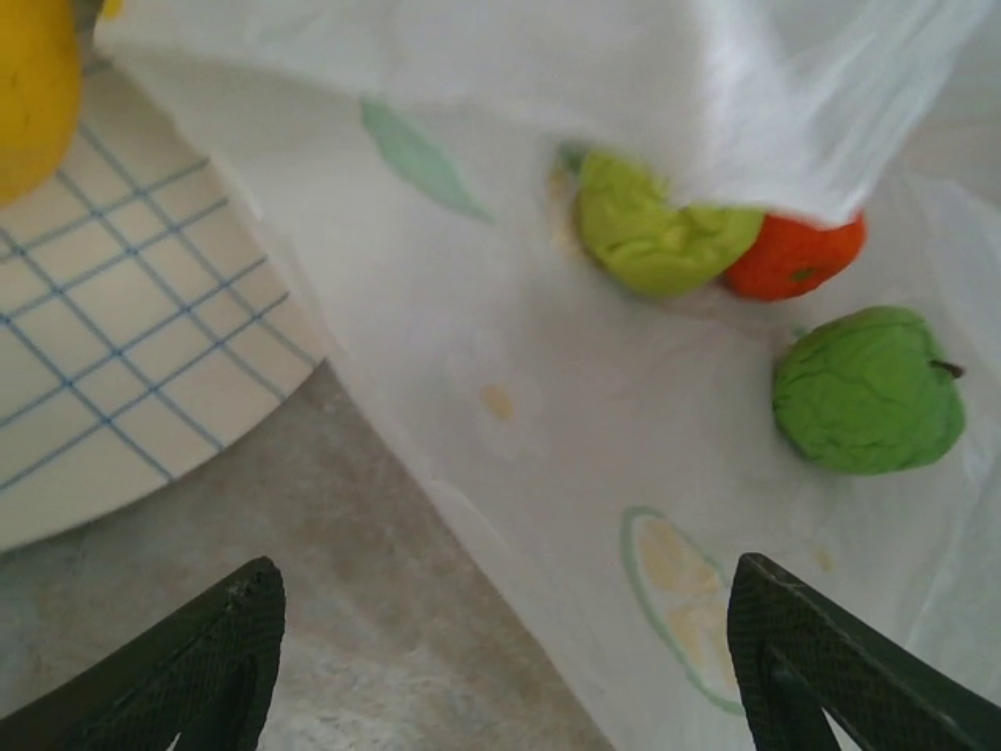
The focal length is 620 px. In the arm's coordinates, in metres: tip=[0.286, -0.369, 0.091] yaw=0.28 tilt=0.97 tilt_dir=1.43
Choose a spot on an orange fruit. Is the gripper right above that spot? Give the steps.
Orange fruit: pixel (796, 255)
Where the gripper would land: (344, 601)
Offset right in the image ≈ 0.160 m
Offset up in the image ≈ 0.132 m
Image right, in the arm's axes = (cos(yaw), sin(yaw)) = (cos(0.28), sin(0.28)) = (0.961, 0.276)
Image up, in the arm's axes = (-sin(yaw), cos(yaw)) = (-0.276, 0.961)
Move = offset right × image right + offset up × image up = 0.160 × (0.961, 0.276) + 0.132 × (-0.276, 0.961) = (0.117, 0.171) m
Goal = tip + move = (0.286, -0.369) + (0.117, 0.171) = (0.403, -0.198) m
Distance to move = √(0.117² + 0.171²) = 0.207 m
Lined up (within 0.02 m)? 0.207 ≥ 0.02, so no
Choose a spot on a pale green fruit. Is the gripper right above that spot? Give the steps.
Pale green fruit: pixel (665, 238)
Where the gripper would land: (344, 601)
Offset right in the image ≈ 0.096 m
Offset up in the image ≈ 0.125 m
Image right, in the arm's axes = (cos(yaw), sin(yaw)) = (cos(0.28), sin(0.28)) = (0.961, 0.276)
Image up, in the arm's axes = (-sin(yaw), cos(yaw)) = (-0.276, 0.961)
Move = offset right × image right + offset up × image up = 0.096 × (0.961, 0.276) + 0.125 × (-0.276, 0.961) = (0.058, 0.147) m
Goal = tip + move = (0.286, -0.369) + (0.058, 0.147) = (0.344, -0.222) m
Distance to move = √(0.058² + 0.147²) = 0.158 m
Lined up (within 0.02 m)? 0.158 ≥ 0.02, so no
